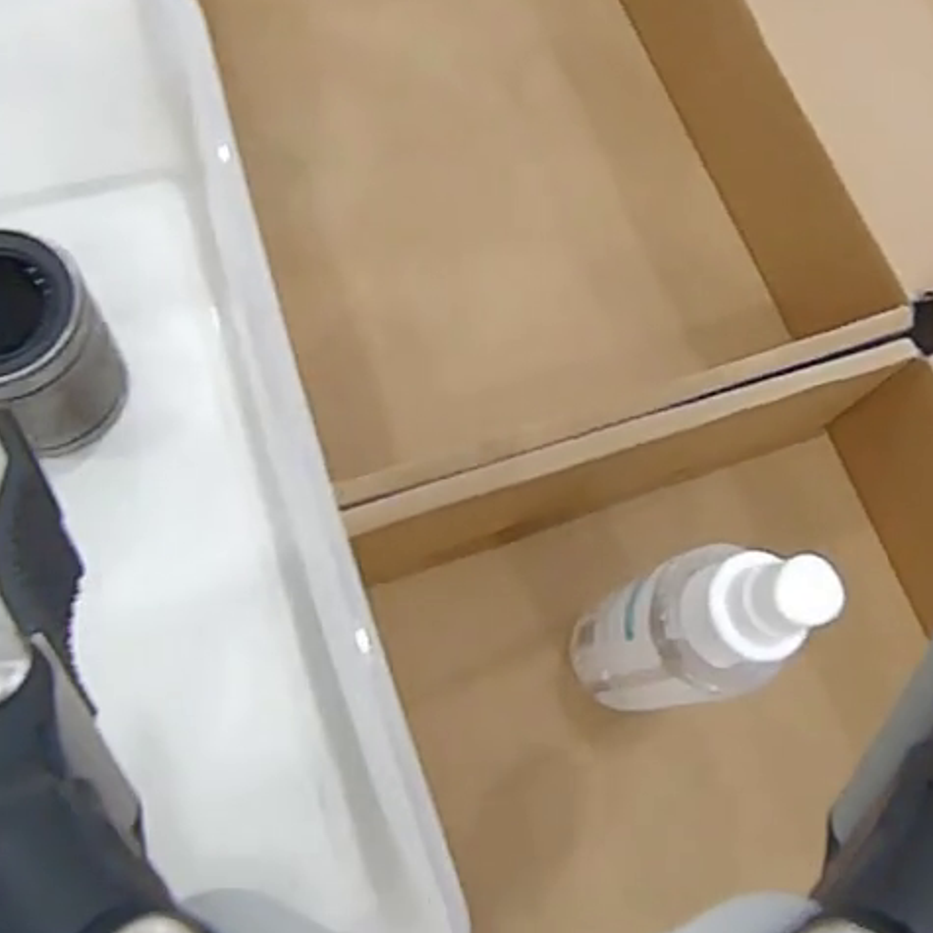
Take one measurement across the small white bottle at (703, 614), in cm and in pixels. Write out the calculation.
Real span ≈ 3.8 cm
Edge pixels: (683, 554), (731, 698)
Span in the image = √((731 − 683)² + (698 − 554)²) = 152 px
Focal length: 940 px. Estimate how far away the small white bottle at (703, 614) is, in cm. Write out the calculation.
Distance from the camera = focal length × real span / span in the image = 940 × 3.8 / 152 = 23.5 cm
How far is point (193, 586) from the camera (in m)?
0.310
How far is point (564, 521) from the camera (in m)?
0.339
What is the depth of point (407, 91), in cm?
40.2
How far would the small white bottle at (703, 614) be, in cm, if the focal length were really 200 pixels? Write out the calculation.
Distance from the camera = focal length × real span / span in the image = 200 × 3.8 / 152 = 5.0 cm
